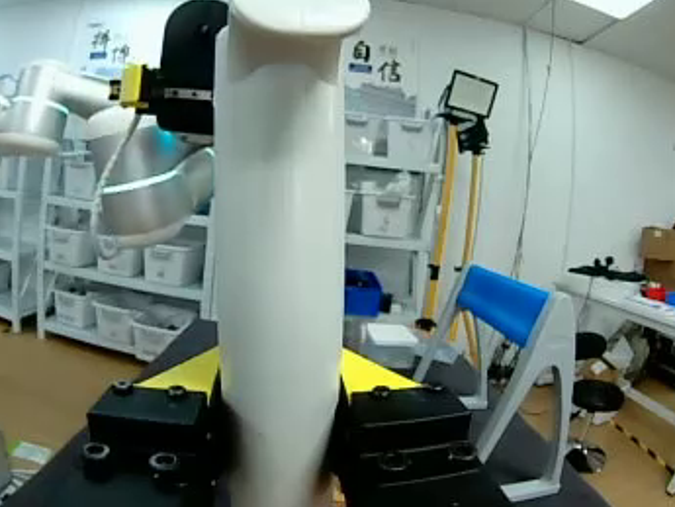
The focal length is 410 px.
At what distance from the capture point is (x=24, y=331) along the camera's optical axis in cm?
218.7

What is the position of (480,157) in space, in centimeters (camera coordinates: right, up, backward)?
(85.6, 54.1, -229.7)

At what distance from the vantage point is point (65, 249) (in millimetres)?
2123

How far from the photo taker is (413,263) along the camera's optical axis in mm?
2721

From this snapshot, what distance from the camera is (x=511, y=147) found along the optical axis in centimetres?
272.3

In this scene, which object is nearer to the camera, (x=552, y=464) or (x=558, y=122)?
(x=552, y=464)

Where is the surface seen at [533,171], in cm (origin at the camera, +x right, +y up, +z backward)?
(145.9, 55.6, -276.5)

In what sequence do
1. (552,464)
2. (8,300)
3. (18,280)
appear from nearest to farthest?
(552,464), (18,280), (8,300)

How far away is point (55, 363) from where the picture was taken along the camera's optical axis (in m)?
1.94

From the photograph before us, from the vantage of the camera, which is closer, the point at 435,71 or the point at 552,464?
the point at 552,464

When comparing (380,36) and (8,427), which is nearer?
(8,427)

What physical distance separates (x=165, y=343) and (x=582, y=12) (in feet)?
11.43

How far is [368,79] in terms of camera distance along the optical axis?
262.0cm

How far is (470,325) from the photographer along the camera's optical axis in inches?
95.77

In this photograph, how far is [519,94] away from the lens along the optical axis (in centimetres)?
269.2

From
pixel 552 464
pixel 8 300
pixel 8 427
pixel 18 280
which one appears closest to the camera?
pixel 552 464

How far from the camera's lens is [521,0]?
2271 mm

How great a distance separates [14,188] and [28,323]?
0.98 meters

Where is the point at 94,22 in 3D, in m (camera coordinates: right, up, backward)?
(-1.870, 1.780, -2.444)

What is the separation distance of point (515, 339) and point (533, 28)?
312.9 centimetres

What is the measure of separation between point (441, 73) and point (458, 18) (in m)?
0.49

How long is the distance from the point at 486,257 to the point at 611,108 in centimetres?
173.2

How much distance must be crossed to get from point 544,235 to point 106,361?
3098 mm
